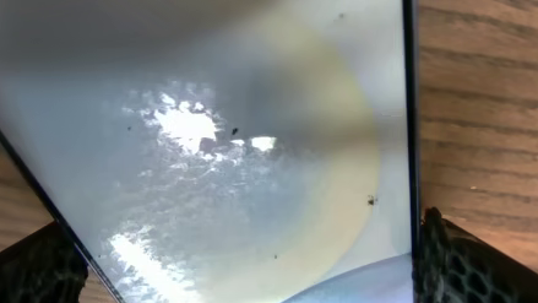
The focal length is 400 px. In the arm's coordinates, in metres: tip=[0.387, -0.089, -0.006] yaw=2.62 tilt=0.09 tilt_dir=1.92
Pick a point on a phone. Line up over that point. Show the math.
Phone: at (161, 14)
Where the gripper would land: (252, 235)
Offset right in the image ≈ -0.015 m
Offset up in the image ≈ 0.055 m
Image right, in the arm's axes = (cos(yaw), sin(yaw)) = (cos(2.62), sin(2.62)) = (-0.867, 0.498)
Image up, in the arm's axes = (-sin(yaw), cos(yaw)) = (-0.498, -0.867)
Move = offset right × image right + offset up × image up = -0.015 × (-0.867, 0.498) + 0.055 × (-0.498, -0.867) = (-0.014, -0.055) m
New position = tip + move = (0.387, -0.089) + (-0.014, -0.055) = (0.373, -0.144) m
Length of the move = √((-0.014)² + (-0.055)²) = 0.057 m
Lined up to begin with (within 0.02 m)? 0.057 ≥ 0.02, so no
